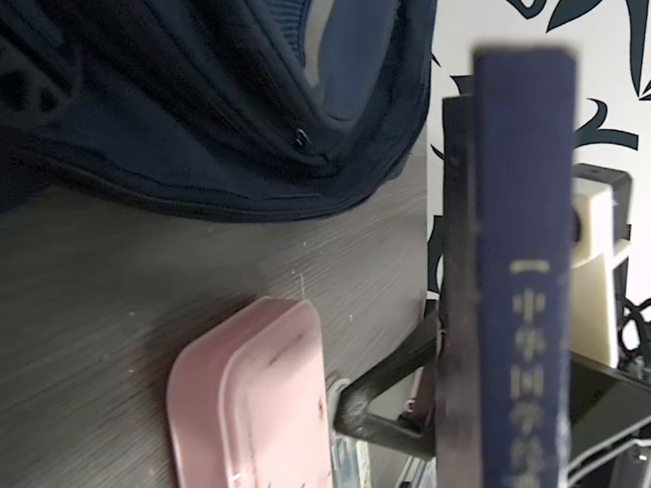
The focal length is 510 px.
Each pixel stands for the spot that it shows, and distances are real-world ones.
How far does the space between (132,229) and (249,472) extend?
102 millimetres

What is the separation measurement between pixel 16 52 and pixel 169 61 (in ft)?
0.14

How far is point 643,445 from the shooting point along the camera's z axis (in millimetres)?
166

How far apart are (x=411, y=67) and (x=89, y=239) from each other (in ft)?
0.68

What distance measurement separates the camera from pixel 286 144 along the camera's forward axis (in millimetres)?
232

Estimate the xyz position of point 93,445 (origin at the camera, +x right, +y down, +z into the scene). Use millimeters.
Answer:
(-73, 66, 205)

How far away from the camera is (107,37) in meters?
0.15

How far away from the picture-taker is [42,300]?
18.8 centimetres

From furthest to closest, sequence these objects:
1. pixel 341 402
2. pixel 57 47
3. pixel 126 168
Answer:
1. pixel 341 402
2. pixel 126 168
3. pixel 57 47

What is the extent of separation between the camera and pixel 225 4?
17.1cm

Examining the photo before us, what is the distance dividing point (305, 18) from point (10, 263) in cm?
11.7

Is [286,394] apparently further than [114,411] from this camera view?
Yes

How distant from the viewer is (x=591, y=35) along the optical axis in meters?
0.64

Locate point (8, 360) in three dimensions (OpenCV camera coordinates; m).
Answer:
(-0.083, 0.032, 0.178)

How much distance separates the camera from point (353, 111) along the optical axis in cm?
24.9

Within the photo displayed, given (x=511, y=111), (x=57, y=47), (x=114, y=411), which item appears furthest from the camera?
(x=114, y=411)

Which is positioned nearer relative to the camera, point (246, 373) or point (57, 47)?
point (57, 47)

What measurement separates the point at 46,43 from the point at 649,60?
704mm

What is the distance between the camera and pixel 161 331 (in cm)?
23.5

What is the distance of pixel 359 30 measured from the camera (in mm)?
248

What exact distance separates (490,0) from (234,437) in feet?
2.15

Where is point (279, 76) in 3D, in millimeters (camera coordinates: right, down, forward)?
(-13, -55, 198)

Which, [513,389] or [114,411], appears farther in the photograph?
[114,411]
